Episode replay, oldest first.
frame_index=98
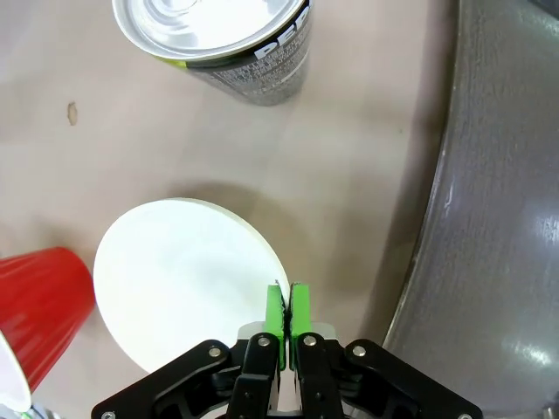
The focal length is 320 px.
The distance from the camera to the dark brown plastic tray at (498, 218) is 0.170 meters.
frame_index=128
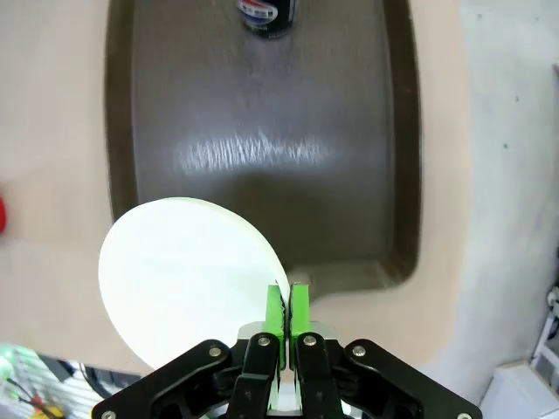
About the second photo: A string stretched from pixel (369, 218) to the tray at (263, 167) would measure 0.110 meters.
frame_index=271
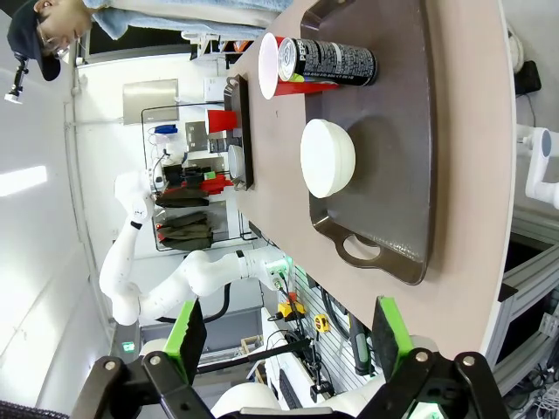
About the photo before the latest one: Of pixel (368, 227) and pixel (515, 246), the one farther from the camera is pixel (515, 246).
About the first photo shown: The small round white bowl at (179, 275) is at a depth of 0.168 meters.
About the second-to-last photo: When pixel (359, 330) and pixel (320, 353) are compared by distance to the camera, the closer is pixel (320, 353).
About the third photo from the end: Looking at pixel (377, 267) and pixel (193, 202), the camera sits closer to pixel (193, 202).
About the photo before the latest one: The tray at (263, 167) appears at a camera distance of 0.284 meters.
